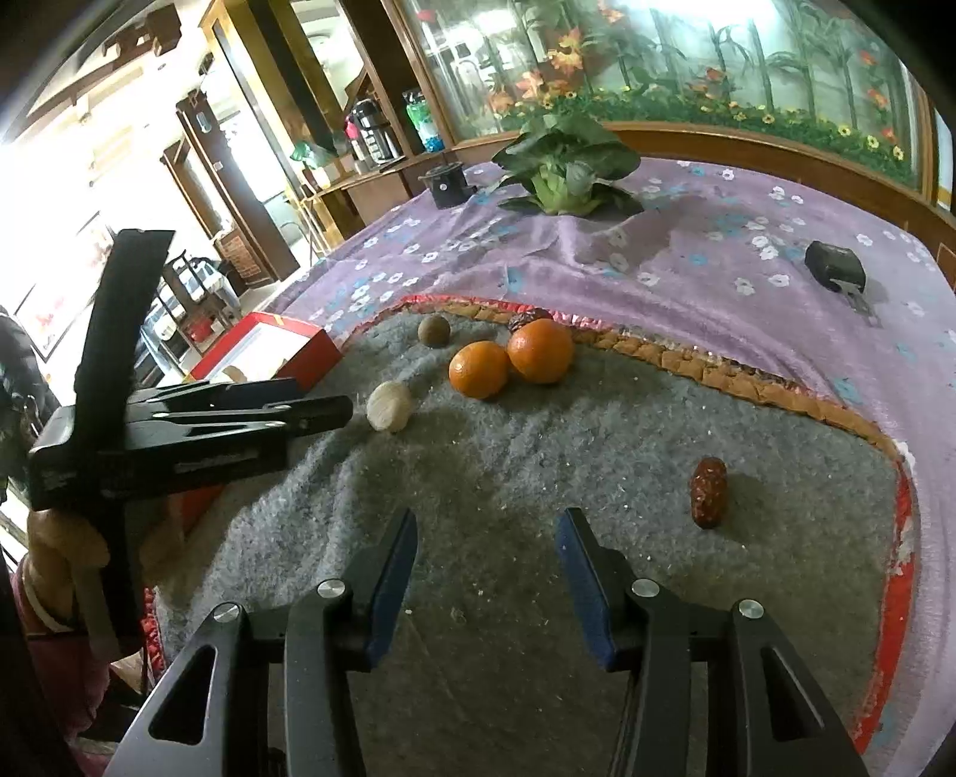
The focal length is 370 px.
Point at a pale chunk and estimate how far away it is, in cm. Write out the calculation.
Location: (389, 407)
Edges: (387, 432), (391, 380)
Size in the image = √((391 − 387)² + (432 − 380)²) = 52 px
Actual size ≈ 3.0 cm
Distance from the camera = focal length × actual size ÷ size in the image = 370 × 3.0 ÷ 52 = 21.3 cm
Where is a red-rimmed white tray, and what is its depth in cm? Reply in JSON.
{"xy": [311, 353], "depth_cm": 25.8}
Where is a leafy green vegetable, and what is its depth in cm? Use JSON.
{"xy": [565, 162], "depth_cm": 28.3}
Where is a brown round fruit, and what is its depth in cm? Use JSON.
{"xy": [434, 330], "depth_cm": 23.1}
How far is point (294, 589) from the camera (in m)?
0.16
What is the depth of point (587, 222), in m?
0.29
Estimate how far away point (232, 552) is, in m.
0.19
